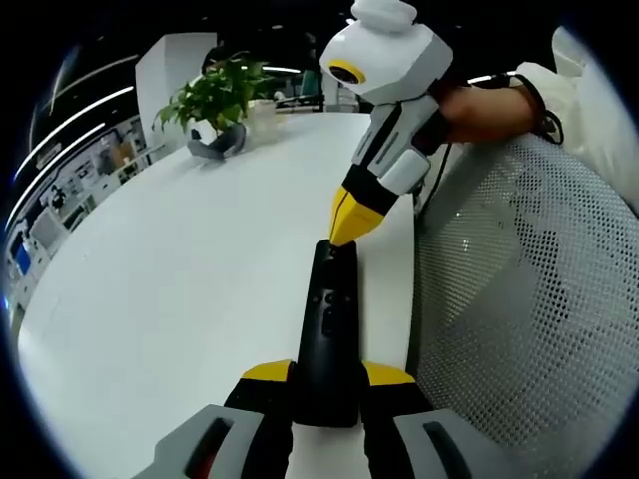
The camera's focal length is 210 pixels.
For this image, determine the depth of point [340, 179]. Use meters. No need to be exact. Number only.
Answer: 0.32
For this image, determine the depth of point [384, 263]. Use meters. No need to be exact. Number only.
Answer: 0.19
For this image, determine the depth of point [272, 127]. Use meters. No need to be exact. Number only.
Answer: 0.53
For this image, determine the depth of point [248, 269]. Use meters. No need to be exact. Number only.
Answer: 0.19
